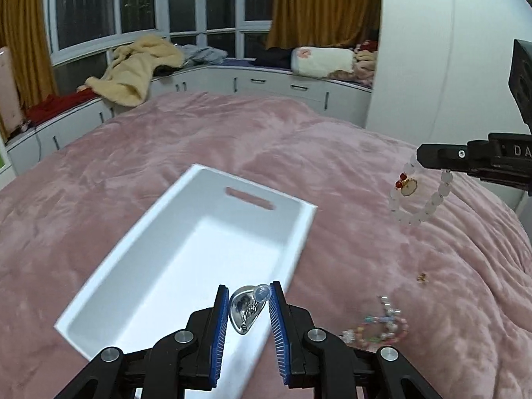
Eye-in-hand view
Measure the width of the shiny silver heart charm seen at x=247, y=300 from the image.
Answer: 18 millimeters
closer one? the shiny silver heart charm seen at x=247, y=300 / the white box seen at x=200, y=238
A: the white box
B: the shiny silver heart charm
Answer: B
